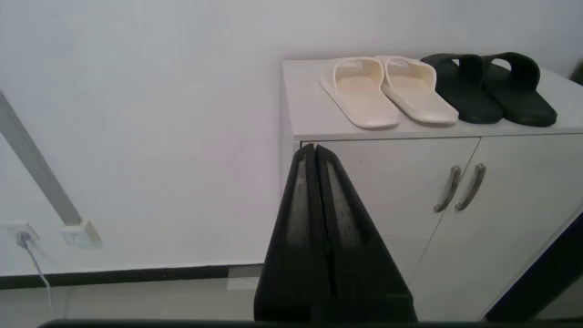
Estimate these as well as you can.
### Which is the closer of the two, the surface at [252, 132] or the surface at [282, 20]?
the surface at [282, 20]

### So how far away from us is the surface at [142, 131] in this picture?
about 60.1 cm

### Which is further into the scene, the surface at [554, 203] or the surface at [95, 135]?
the surface at [95, 135]

